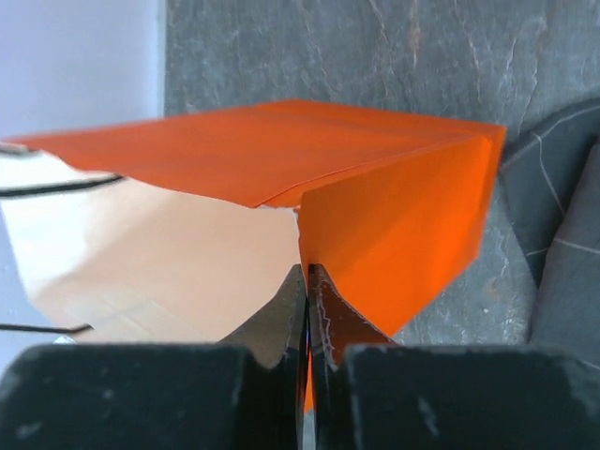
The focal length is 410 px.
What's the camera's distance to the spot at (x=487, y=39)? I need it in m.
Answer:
0.334
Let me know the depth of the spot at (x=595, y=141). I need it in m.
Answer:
0.294
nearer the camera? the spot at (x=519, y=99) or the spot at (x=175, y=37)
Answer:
spot at (x=519, y=99)
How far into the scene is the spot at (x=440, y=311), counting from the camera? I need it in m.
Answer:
0.399
